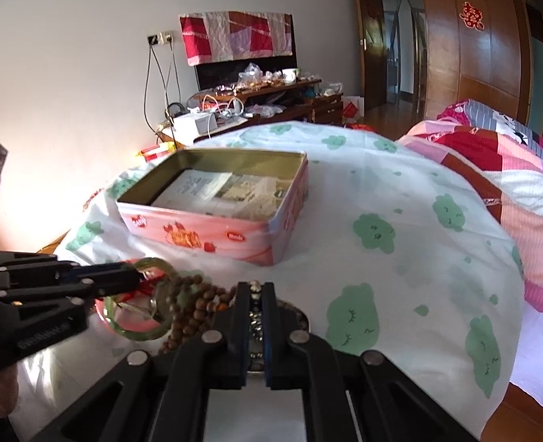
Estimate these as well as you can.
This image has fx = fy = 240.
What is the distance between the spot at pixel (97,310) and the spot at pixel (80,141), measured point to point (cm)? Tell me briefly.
About 142.5 cm, straight-line.
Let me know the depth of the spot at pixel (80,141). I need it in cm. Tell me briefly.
Approximately 104.0 cm.
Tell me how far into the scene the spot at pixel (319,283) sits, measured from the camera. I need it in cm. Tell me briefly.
Around 19.4 cm.
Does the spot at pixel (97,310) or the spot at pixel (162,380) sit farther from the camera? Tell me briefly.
The spot at pixel (97,310) is farther.
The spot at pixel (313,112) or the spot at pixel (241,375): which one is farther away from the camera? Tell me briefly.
The more distant is the spot at pixel (313,112).
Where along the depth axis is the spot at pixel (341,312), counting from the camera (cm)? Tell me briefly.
Around 17.0 cm.
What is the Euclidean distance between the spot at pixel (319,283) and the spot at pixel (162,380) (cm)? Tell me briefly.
Approximately 15.4 cm.
